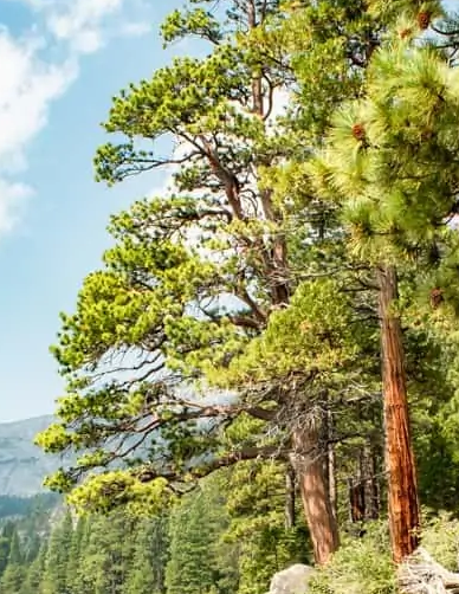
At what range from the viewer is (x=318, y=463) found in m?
21.5

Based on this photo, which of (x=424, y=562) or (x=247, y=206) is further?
(x=247, y=206)

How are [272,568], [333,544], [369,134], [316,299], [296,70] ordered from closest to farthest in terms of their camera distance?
[369,134] < [296,70] < [316,299] < [333,544] < [272,568]

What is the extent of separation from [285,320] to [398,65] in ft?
37.5

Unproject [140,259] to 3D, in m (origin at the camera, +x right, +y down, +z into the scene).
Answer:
(-2.00, -0.82, 21.01)

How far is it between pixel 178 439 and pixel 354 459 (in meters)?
12.4

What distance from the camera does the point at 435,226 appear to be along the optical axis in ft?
23.6

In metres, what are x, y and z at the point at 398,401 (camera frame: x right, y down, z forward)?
(3.15, 1.95, 17.05)

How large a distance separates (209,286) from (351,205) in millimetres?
13439

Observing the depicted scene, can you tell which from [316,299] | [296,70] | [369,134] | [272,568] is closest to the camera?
[369,134]

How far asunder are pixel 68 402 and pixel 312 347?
221 inches

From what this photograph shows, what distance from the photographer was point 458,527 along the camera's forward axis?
58.1 ft

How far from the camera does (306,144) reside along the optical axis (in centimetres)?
1919

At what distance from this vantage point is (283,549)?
41139mm

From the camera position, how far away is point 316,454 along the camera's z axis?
20699 millimetres

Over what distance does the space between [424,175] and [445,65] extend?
32.0 inches

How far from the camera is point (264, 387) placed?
18632 millimetres

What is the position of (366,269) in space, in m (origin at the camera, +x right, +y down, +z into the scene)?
(2.74, -0.55, 18.52)

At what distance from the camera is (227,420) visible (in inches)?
799

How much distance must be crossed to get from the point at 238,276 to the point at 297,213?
8.40ft

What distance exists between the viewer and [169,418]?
2021 cm

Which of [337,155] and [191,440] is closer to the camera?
[337,155]

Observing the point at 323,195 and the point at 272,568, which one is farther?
the point at 272,568
